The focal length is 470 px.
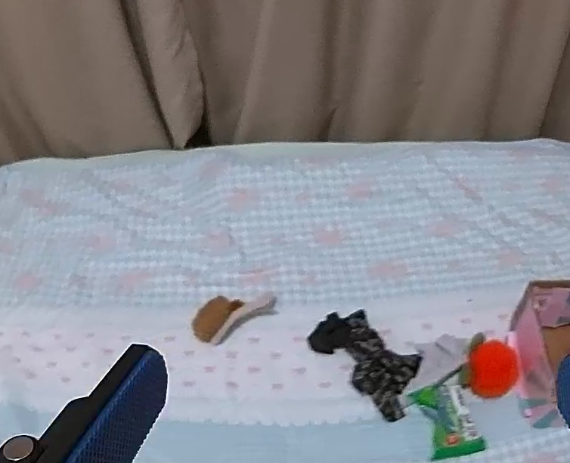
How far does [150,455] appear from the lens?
1.684ft

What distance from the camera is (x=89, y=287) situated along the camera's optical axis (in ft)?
2.349

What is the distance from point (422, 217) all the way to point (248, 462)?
1.658 feet

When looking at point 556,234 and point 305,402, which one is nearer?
point 305,402

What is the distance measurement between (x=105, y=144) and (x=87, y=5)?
31.4cm

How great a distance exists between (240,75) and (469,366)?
2.298 feet

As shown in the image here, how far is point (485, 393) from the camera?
54.1 cm

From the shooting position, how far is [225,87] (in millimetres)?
944

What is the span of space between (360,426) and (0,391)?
0.521 m

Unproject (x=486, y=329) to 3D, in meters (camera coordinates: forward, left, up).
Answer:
(0.631, -0.293, -0.147)

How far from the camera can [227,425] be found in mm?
547

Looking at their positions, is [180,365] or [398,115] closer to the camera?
[180,365]

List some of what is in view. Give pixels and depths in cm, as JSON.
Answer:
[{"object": "green snack pack", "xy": [450, 421], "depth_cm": 49.7}, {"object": "orange pompom", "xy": [494, 370], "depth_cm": 54.5}, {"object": "small white cloth", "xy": [438, 352], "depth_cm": 60.5}, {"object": "brown-and-white sock", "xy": [227, 317], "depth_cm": 62.7}, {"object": "black patterned cloth", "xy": [363, 362], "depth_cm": 57.3}]

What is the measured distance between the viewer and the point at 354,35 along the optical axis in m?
0.875

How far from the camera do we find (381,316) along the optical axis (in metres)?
0.660

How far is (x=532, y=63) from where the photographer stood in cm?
87.2

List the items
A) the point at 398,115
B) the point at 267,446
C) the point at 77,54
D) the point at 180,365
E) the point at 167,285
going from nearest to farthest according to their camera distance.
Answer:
the point at 267,446
the point at 180,365
the point at 167,285
the point at 77,54
the point at 398,115

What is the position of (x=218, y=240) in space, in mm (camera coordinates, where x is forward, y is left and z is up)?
(787, 114, -15)
